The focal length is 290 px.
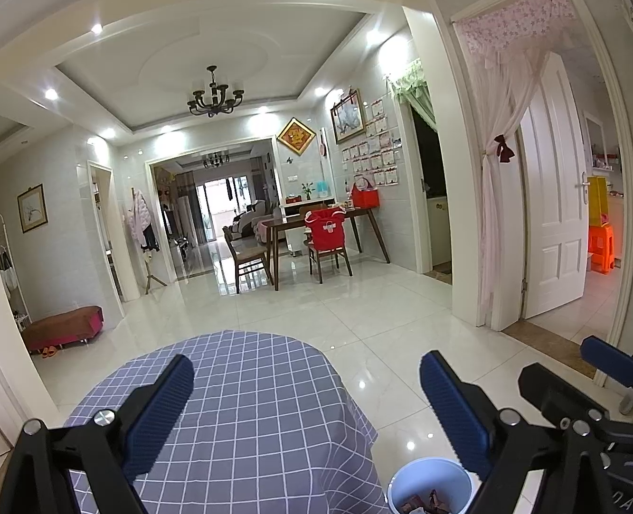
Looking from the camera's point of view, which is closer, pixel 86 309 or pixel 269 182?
pixel 86 309

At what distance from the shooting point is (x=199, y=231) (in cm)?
498.4

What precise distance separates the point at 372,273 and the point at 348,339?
144.1cm

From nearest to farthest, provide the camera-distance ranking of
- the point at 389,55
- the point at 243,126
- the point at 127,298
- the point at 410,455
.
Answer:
the point at 410,455 → the point at 389,55 → the point at 127,298 → the point at 243,126

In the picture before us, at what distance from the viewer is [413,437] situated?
1.01m

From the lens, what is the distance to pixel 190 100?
8.713 ft

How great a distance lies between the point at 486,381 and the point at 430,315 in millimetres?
869

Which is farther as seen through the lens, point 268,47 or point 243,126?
point 243,126

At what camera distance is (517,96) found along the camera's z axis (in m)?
1.11

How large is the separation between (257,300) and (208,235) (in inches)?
101.29

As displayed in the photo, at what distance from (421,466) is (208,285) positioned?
3.67 m

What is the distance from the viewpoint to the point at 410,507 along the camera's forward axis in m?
0.63

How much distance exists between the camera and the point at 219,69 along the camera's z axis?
107.81 inches

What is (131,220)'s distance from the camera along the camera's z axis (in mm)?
3749

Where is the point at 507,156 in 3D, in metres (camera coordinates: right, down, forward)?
(1.039, -0.562, 1.278)

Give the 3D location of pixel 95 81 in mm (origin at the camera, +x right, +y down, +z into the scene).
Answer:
(-2161, -1804, 1878)

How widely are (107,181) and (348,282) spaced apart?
141.56 inches

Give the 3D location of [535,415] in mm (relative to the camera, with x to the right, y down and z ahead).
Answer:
(1005, 689, 891)

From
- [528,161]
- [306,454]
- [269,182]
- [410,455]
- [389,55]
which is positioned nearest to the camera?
[306,454]

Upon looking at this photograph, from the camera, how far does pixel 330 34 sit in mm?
2403

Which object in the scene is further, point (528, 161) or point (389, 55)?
point (389, 55)

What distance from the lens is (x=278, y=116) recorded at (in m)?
4.54

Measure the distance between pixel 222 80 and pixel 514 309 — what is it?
3.90 meters
